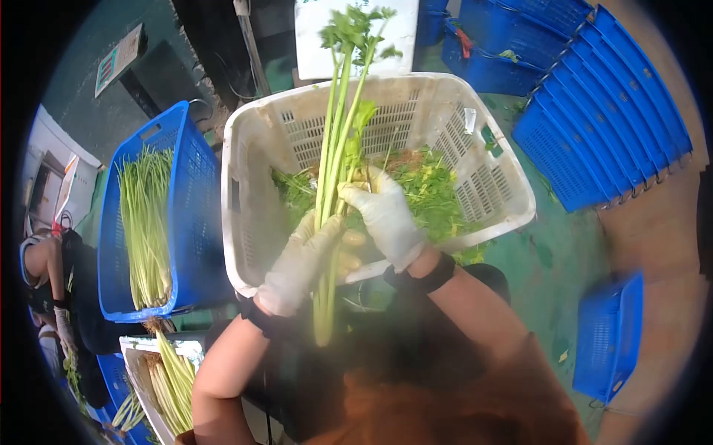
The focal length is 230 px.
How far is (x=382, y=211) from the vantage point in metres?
0.255

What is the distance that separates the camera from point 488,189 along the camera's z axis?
1.947 ft

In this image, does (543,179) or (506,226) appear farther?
(543,179)

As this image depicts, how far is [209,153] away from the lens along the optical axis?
24.69 inches

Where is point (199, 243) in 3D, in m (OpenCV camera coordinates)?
(-0.454, 0.052, 0.486)

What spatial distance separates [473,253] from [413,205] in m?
0.291

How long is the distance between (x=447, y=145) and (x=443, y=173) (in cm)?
10.0

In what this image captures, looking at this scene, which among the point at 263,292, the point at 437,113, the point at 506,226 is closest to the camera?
the point at 263,292

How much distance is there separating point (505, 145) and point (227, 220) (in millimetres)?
661

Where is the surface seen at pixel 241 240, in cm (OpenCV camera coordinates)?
(-26.7, 3.4, 42.4)

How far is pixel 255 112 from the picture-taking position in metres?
0.478

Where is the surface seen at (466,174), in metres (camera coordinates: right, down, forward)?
(0.312, -0.159, 0.674)

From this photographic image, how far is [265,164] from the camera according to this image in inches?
26.62

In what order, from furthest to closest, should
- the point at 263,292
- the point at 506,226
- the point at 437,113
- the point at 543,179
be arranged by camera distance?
the point at 543,179 → the point at 437,113 → the point at 506,226 → the point at 263,292

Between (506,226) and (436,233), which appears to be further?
(436,233)

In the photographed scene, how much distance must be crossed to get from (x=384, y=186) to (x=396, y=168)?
1.834ft

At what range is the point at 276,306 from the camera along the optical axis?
0.236 m

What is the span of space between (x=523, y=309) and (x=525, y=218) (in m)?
0.460

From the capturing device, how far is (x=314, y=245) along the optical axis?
10.11 inches

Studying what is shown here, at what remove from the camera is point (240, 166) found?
0.482 m

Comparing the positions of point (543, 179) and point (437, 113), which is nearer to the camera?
point (437, 113)

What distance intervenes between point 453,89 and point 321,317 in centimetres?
68.4

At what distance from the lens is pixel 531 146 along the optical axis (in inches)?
34.43
